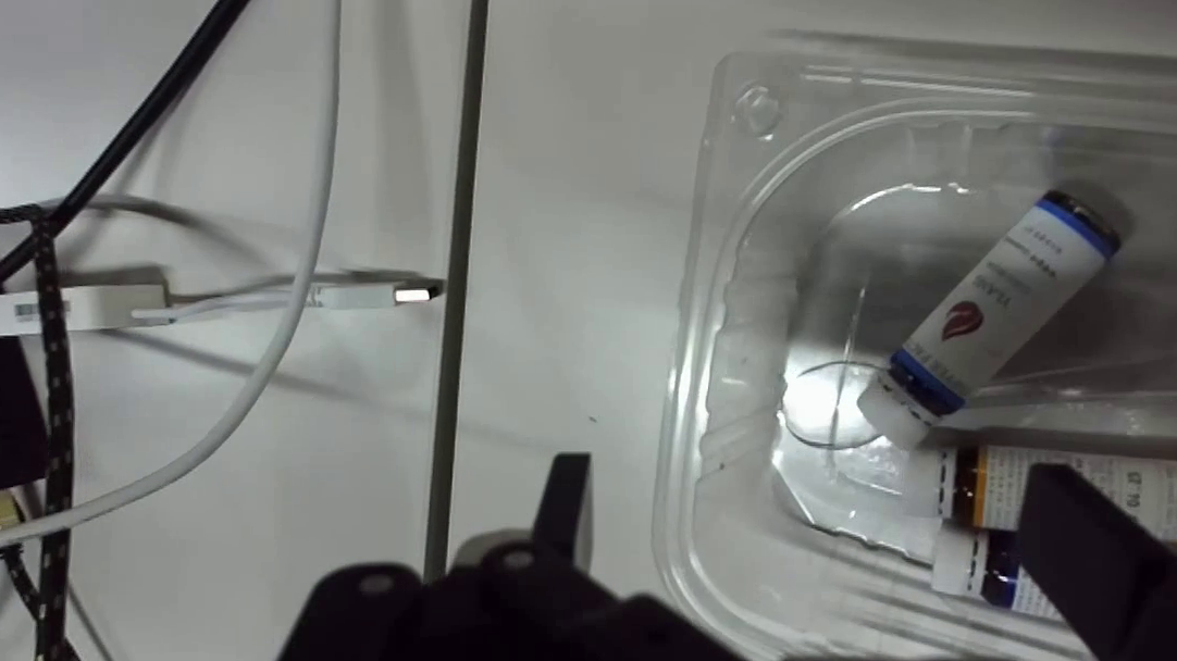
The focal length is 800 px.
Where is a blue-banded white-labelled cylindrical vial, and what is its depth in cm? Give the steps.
Position in the image: (1061, 242)
Edges: (879, 432), (1093, 210)
Apparent span = sqrt((1093 - 879)^2 + (432 - 210)^2) = 308 px
Actual span: about 8.0 cm
Depth = focal length * actual span / apparent span = 800 * 8.0 / 308 = 20.8 cm
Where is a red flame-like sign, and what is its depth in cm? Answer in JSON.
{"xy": [964, 316], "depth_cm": 21.5}
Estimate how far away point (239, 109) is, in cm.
32.2
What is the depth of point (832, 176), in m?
0.244
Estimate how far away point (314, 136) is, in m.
0.312
